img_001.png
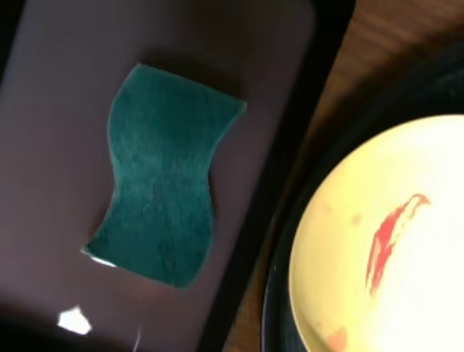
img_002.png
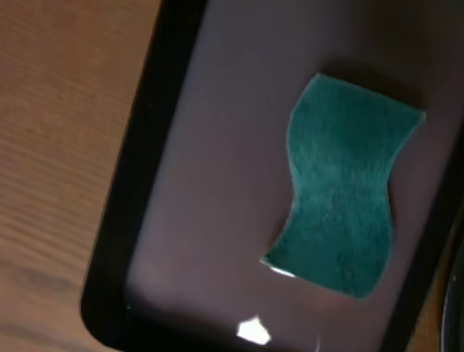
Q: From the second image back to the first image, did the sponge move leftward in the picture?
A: yes
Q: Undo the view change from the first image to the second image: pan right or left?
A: right
